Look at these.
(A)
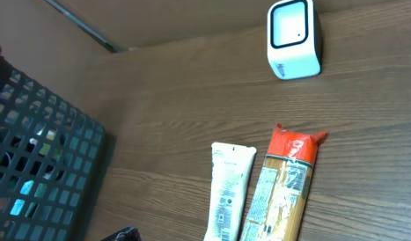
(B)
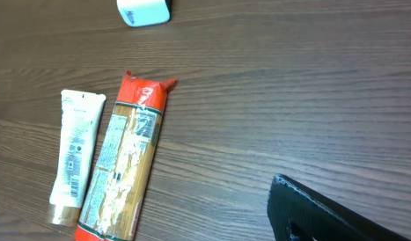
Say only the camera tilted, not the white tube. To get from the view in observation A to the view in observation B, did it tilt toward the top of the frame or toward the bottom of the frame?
Toward the bottom of the frame.
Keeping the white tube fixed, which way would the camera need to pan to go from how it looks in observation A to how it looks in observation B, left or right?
Right.
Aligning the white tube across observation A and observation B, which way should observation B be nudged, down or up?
Down.
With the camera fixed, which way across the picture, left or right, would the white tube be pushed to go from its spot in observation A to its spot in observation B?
Left.
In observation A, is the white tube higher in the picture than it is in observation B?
No.
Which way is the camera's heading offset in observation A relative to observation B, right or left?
Left.
